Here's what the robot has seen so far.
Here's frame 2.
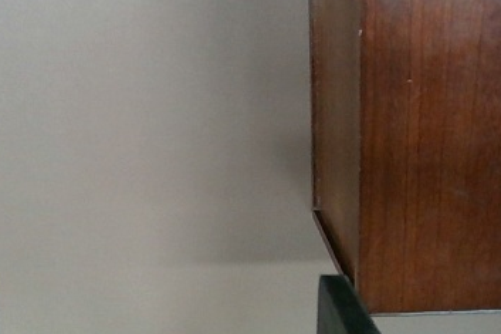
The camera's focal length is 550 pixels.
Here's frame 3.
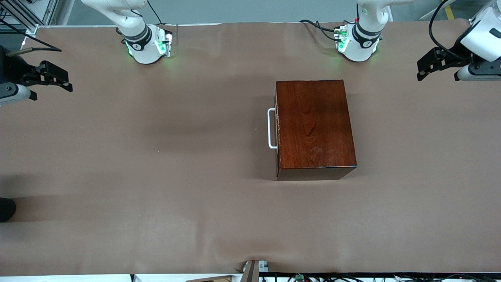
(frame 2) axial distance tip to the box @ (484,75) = 24.6 centimeters
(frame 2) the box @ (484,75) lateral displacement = right 22.7 centimeters
